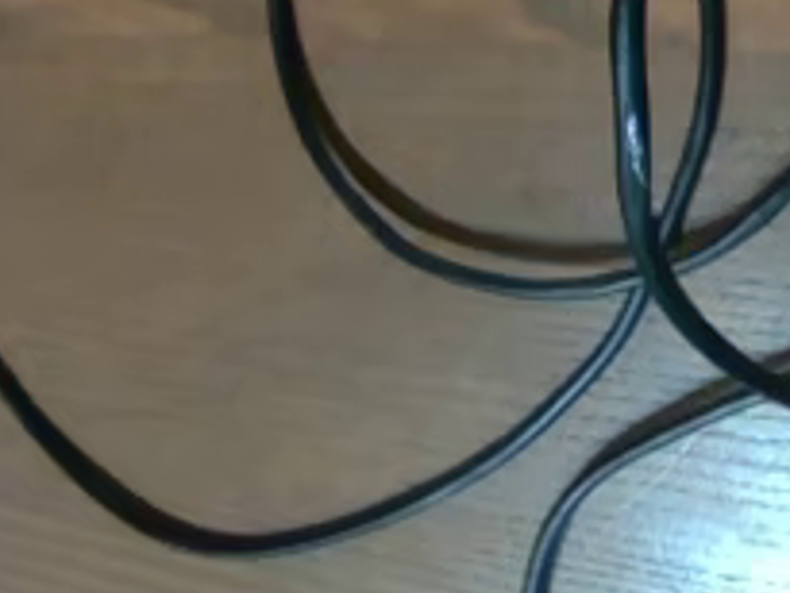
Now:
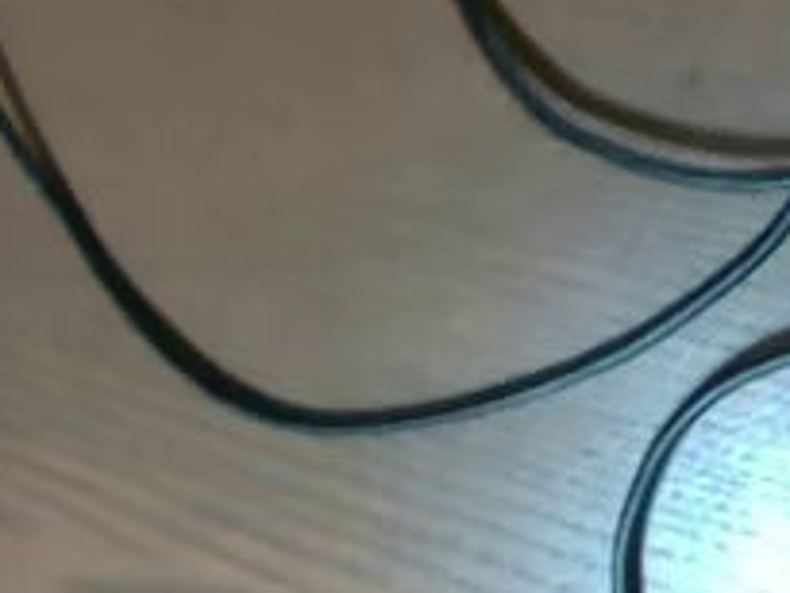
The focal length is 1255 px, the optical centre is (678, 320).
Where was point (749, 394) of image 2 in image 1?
[620, 482]
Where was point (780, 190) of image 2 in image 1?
[618, 291]
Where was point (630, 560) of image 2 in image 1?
out of view
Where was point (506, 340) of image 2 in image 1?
[398, 454]
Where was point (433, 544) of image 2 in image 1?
out of view
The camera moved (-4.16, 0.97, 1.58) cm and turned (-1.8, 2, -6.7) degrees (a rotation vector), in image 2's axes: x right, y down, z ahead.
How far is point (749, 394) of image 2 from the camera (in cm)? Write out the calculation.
Match in image 1: (620, 482)
Lens distortion: small
Without the rotation = (620, 482) rotated by (1.8, -2, 6.7) degrees = (560, 432)
Shift in x = 560 - 749 = -189 px
Pixels from centre = 560 - 678 = -118 px
Depth = (focal length × move right - pixels from centre × move ahead) / shift = (1255 × (-4.16) - (-118) × 1.58) / (-189) = (-5220.8 - (-186.44)) / (-189) = -5034.36 / (-189) = 26.6 cm
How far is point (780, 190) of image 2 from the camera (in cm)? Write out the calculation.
Match in image 1: (618, 291)
Lens distortion: small
Without the rotation = (618, 291) rotated by (1.8, -2, 6.7) degrees = (580, 242)
Shift in x = 580 - 780 = -200 px
Pixels from centre = 580 - 678 = -98 px
Depth = (focal length × move right - pixels from centre × move ahead) / shift = (1255 × (-4.16) - (-98) × 1.58) / (-200) = (-5220.8 - (-154.84)) / (-200) = -5065.96 / (-200) = 25.3 cm
